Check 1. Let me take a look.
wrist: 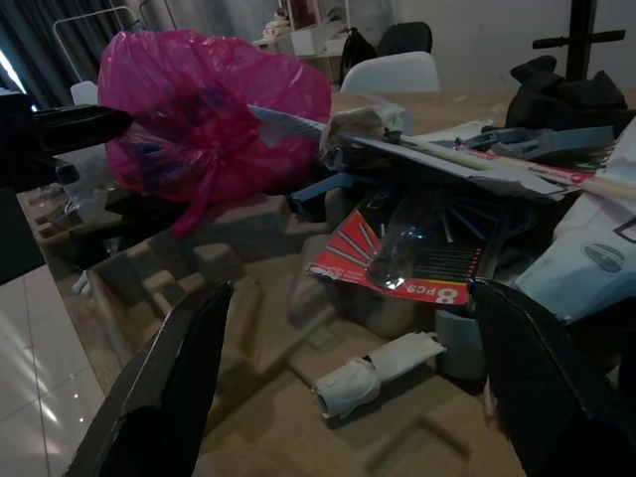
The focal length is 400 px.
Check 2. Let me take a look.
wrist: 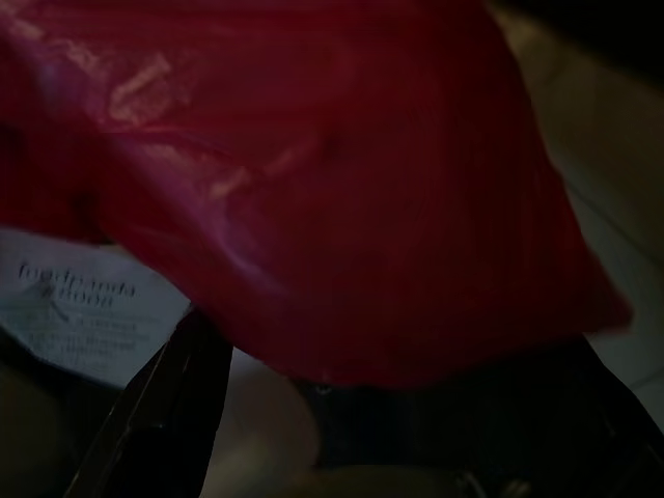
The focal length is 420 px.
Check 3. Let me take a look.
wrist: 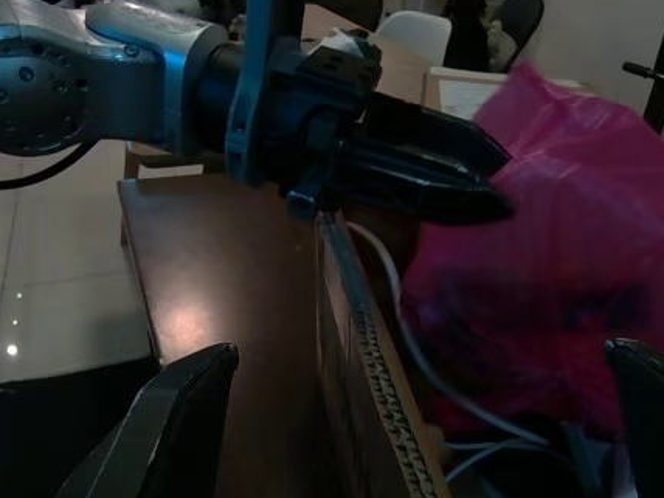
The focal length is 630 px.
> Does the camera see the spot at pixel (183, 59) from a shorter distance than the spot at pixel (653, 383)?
Nope.
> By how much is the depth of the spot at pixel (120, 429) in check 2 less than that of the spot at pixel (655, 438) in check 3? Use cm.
2.2 centimetres.
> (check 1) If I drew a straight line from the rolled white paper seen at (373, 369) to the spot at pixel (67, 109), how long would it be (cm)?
28.3 centimetres.
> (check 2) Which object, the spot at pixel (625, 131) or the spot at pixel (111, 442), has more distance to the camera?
The spot at pixel (625, 131).
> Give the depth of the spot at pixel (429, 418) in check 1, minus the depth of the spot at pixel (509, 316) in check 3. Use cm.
-10.0 centimetres.
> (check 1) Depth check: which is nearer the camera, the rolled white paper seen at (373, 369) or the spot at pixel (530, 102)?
The rolled white paper seen at (373, 369).
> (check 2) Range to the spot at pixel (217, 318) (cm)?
7.7 centimetres.
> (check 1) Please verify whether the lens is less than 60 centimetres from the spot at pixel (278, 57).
Yep.
